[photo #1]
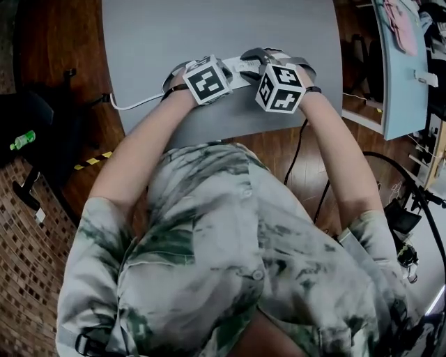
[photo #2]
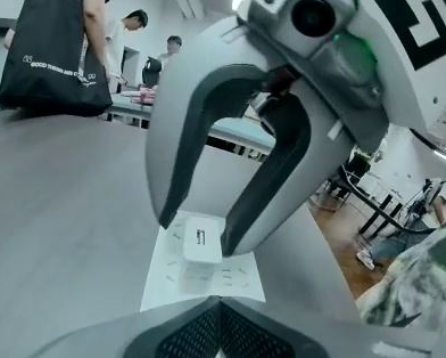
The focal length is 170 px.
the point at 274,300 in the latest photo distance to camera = 12.3 cm.
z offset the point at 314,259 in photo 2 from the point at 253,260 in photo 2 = 3.2 cm.
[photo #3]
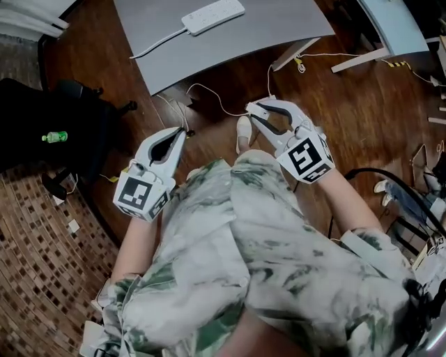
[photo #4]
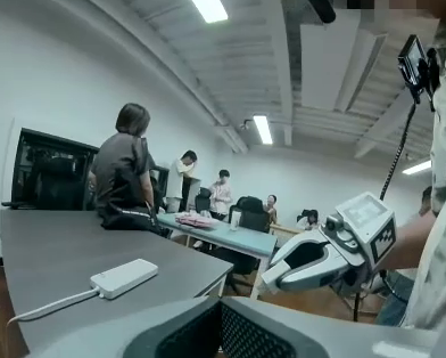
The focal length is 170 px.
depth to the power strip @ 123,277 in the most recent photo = 37.5 cm.
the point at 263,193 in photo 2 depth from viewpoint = 11.2 cm.
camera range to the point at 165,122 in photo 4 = 286.0 cm.
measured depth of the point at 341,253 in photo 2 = 151.4 cm.
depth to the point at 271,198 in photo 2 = 11.0 cm.
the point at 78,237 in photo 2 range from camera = 11.3 cm.
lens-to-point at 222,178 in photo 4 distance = 410.9 cm.
